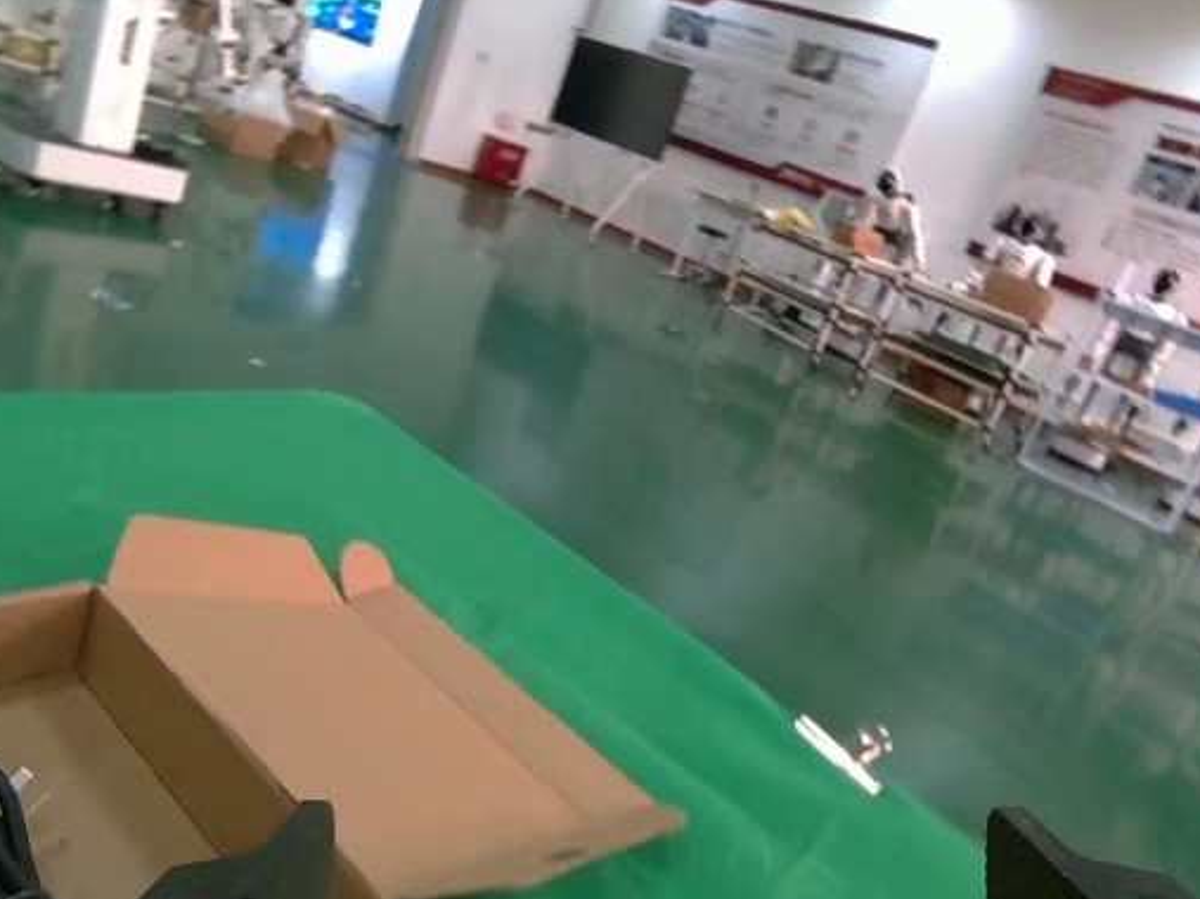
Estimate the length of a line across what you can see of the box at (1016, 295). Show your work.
Actual size ~ 32.8 cm
Opposite edges: (986, 281), (1048, 310)
Size in pixels = sqrt((1048 - 986)**2 + (310 - 281)**2) = 68 px
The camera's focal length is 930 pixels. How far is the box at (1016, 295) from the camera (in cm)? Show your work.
Distance from the camera = focal length * actual size / size in pixels = 930 * 32.8 / 68 = 448.6 cm
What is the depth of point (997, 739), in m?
2.19
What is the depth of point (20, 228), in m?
3.24
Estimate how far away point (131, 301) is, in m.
2.95
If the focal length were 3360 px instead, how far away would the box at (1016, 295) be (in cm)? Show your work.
Distance from the camera = focal length * actual size / size in pixels = 3360 * 32.8 / 68 = 1620.7 cm
